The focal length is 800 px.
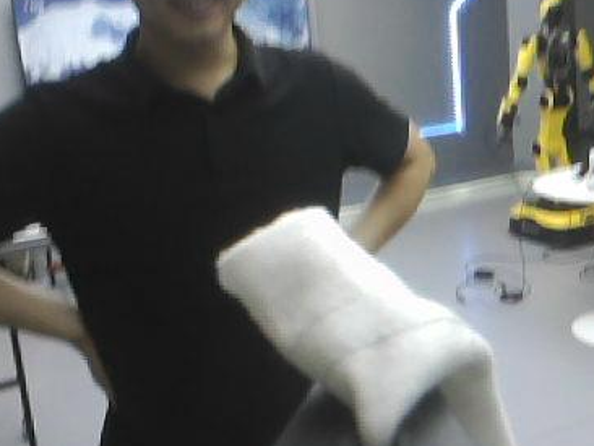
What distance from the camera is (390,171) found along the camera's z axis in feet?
3.88

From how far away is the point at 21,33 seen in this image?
5.04 metres

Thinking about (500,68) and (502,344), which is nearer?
(502,344)

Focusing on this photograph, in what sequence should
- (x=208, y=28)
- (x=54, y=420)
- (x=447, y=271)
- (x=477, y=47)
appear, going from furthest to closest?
(x=477, y=47) > (x=447, y=271) > (x=54, y=420) > (x=208, y=28)

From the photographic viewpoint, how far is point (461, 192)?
6.20m

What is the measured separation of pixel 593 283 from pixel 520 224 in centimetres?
94.9

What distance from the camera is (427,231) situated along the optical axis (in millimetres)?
5552

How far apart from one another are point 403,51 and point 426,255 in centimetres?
167.8

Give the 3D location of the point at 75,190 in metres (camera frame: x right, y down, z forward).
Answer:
(-0.259, -0.039, 0.978)

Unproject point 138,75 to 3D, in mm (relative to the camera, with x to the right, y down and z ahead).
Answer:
(-188, -178, 981)

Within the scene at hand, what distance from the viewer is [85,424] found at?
11.697ft

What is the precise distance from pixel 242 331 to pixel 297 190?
7.84 inches

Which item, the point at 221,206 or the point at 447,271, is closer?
the point at 221,206

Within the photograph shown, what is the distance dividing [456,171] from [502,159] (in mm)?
424

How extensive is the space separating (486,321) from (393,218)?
9.447ft

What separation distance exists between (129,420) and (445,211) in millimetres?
5114

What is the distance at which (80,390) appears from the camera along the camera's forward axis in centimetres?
390.8

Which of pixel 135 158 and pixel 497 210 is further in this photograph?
pixel 497 210

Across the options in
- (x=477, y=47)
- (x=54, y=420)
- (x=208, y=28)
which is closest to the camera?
(x=208, y=28)

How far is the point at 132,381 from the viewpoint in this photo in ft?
3.56

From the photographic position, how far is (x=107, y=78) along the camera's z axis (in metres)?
0.99

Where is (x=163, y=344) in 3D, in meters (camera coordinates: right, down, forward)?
(-0.169, 0.155, 1.054)

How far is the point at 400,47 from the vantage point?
581.0 centimetres
